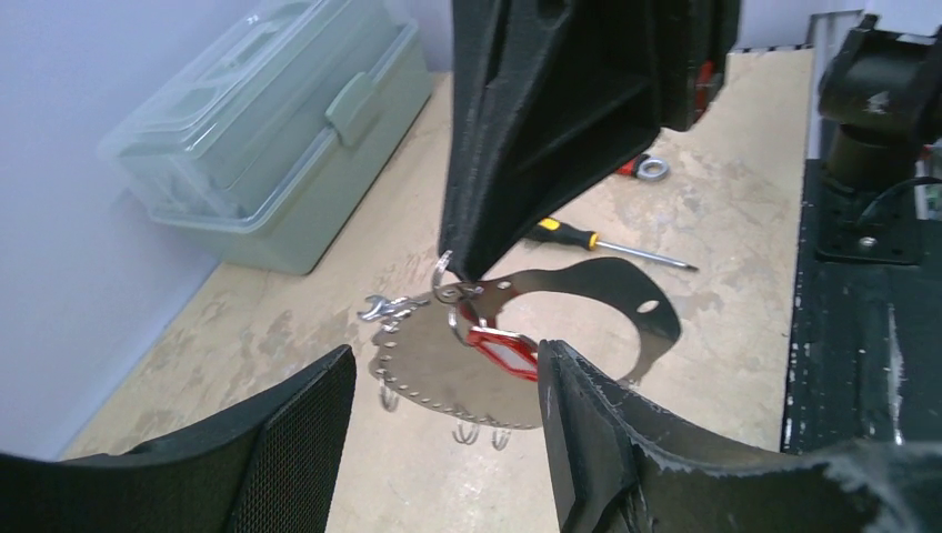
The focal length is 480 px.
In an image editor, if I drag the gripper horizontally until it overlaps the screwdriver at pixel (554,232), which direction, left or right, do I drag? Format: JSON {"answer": "right"}
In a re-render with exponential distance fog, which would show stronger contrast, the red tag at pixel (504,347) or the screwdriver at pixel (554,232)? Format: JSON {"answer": "the red tag"}
